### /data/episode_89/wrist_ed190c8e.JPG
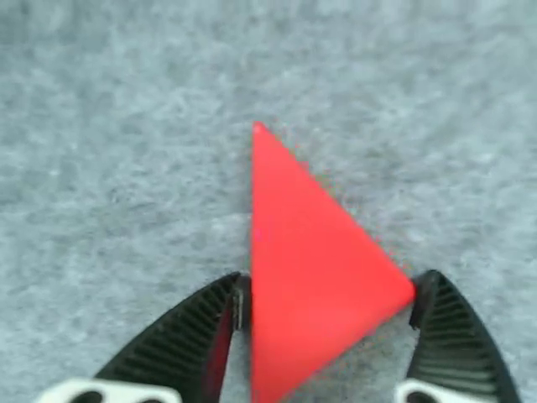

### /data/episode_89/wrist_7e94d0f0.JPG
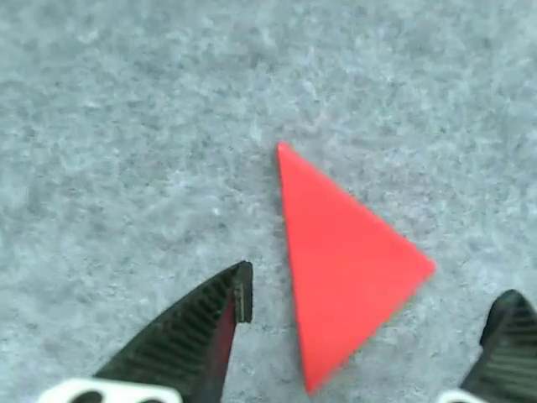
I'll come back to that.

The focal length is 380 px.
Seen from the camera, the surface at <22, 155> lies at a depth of 11.9 cm.
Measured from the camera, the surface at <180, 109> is 11.7 cm away.
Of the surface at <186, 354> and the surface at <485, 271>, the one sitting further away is the surface at <485, 271>.
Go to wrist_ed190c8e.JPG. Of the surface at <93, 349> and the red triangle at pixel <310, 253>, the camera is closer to the red triangle at pixel <310, 253>.
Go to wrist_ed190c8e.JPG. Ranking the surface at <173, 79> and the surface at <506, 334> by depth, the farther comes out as the surface at <506, 334>.
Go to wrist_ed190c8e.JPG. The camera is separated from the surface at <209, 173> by 10.4 cm.
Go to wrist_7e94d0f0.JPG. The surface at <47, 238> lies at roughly 12.8 cm from the camera.
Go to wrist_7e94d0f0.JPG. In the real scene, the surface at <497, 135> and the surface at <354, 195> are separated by 4.9 cm, point to point.
